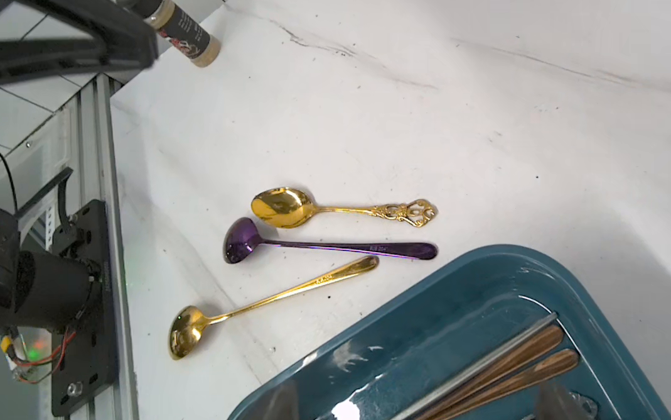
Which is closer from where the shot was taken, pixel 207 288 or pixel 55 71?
pixel 55 71

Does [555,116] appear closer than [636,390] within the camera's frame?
No

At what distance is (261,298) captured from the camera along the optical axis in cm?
38.1

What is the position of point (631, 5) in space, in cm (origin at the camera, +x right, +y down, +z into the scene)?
(22.8, -14.6, 27.7)

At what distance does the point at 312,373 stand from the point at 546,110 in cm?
23.5

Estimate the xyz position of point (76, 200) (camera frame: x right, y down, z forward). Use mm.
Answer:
(-296, -14, 564)

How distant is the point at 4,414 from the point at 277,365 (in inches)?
12.63

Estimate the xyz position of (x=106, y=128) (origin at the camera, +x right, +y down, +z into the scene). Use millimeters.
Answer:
(-281, -100, 589)

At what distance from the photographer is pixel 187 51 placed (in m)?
0.52

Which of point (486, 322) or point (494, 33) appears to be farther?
point (494, 33)

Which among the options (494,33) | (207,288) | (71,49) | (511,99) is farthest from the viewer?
(207,288)

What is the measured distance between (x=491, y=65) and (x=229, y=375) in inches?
12.57

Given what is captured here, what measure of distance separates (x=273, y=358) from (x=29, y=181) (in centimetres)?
46.8

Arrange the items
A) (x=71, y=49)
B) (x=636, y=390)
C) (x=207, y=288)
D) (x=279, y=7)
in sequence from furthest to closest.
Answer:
(x=279, y=7)
(x=207, y=288)
(x=636, y=390)
(x=71, y=49)

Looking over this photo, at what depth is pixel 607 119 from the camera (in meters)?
0.27

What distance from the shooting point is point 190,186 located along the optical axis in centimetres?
47.4

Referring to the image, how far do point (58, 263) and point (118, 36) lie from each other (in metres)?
0.39

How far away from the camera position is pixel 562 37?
0.988ft

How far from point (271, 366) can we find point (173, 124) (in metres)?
0.30

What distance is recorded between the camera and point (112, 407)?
0.43 meters

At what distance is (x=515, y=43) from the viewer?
32.2cm

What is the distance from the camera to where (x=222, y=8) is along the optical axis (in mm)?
558

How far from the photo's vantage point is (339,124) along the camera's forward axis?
1.296 ft
